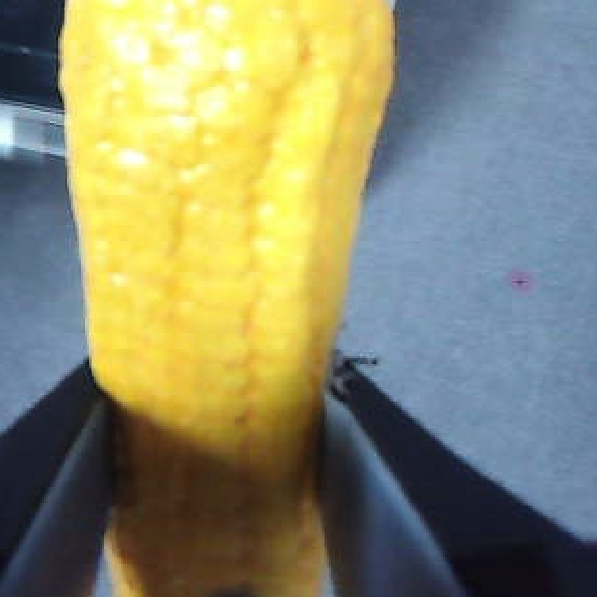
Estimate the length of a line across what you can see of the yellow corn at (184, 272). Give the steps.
True span ≈ 3.3 cm
Edge pixels: (83, 282), (350, 258)
Apparent span = √((350 - 83)² + (282 - 258)²) = 268 px
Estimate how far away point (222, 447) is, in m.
0.110
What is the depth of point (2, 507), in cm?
8.2
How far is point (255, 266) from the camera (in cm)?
10.0
